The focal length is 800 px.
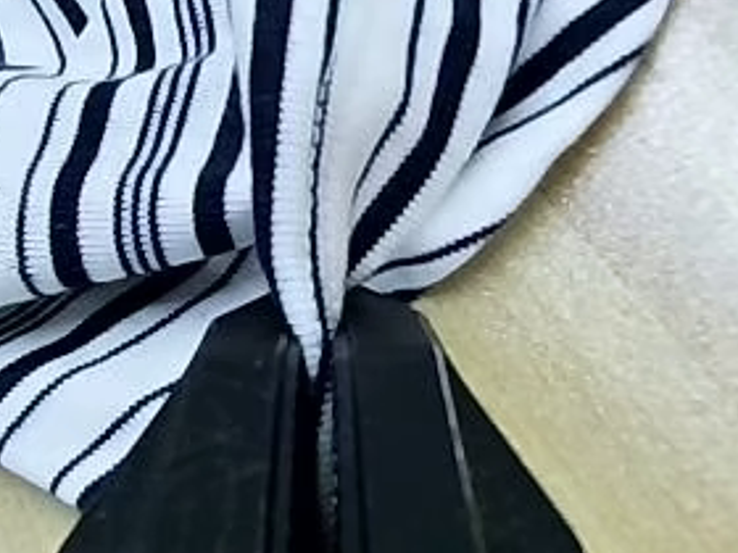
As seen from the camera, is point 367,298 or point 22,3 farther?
point 22,3

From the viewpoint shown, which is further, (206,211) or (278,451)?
(206,211)

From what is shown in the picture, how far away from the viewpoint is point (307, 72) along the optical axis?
85 millimetres

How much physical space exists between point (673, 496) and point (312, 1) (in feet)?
0.21

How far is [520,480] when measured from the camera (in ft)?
0.23

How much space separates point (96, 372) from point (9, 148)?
0.105ft

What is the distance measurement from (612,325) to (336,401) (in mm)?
32

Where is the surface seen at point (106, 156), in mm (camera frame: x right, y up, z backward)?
(-33, 15, -98)

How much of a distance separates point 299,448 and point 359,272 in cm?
2.4

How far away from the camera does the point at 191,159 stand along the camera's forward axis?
3.70 inches

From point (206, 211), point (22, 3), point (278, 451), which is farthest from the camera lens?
point (22, 3)

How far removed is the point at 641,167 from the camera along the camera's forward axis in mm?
89

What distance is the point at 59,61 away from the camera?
0.394 feet

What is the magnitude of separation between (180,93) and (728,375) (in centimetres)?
7.1

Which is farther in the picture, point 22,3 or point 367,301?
point 22,3

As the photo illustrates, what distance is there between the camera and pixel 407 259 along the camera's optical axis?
0.09m

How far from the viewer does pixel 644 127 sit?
0.09 m

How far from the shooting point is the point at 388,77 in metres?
0.09

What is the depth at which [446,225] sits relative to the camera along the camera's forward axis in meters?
0.09

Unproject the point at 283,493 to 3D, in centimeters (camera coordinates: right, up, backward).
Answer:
(-0.7, -1.7, -6.4)

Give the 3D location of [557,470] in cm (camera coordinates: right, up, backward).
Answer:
(2.0, -2.1, -8.7)

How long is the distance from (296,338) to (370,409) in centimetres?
1.4

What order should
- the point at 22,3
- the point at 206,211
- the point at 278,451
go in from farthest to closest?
the point at 22,3, the point at 206,211, the point at 278,451
